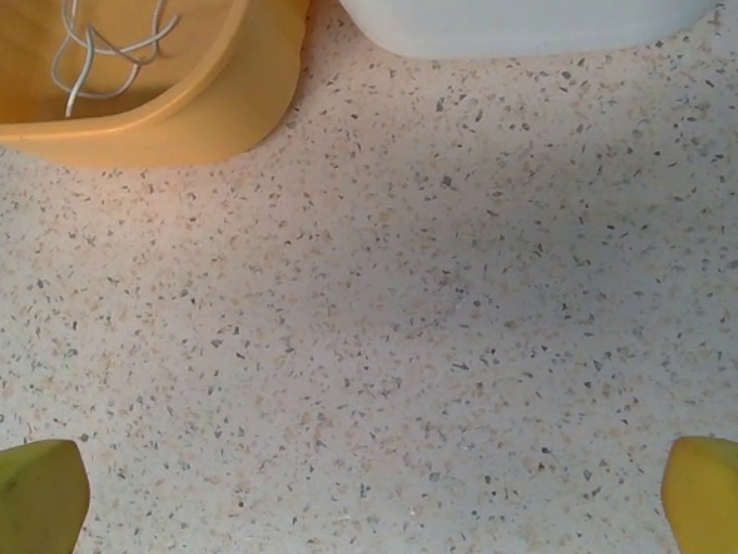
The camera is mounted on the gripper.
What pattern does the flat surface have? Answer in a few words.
Small grey and tan speckles

Which is the closer of the two, point x=213, y=229 or point x=737, y=187?
Point x=737, y=187.

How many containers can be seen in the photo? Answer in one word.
Two

what depth is point x=290, y=39 at
In inches, please.
8.5 in.

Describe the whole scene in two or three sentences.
A pale, speckled surface fills most of the view and is largely empty. At the top left is a yellow-orange container with thin white wire or cord inside, and part of a white container shows at the top right. The yellowish tips of the gripper's fingers are visible in the bottom corners.

Give the depth of the orange tray at x=229, y=83 relative to the camera. In inches, please.
7.4 in.

